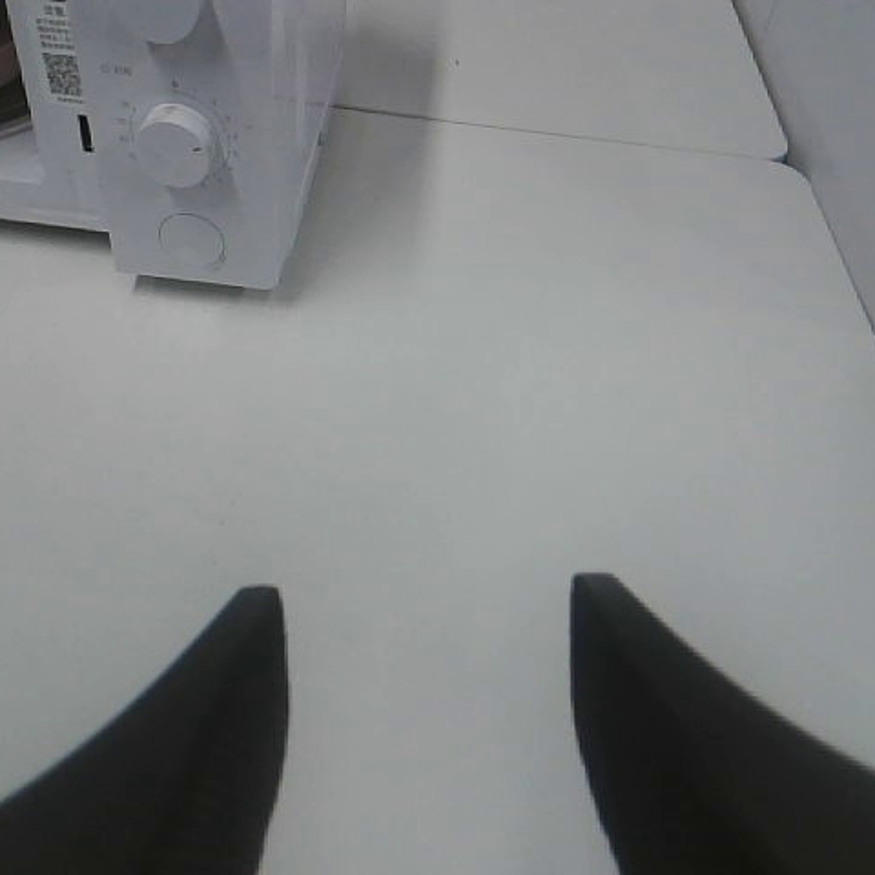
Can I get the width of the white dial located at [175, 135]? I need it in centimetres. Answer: roughly 3.7 cm
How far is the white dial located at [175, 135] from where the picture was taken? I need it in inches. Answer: roughly 16.9 in
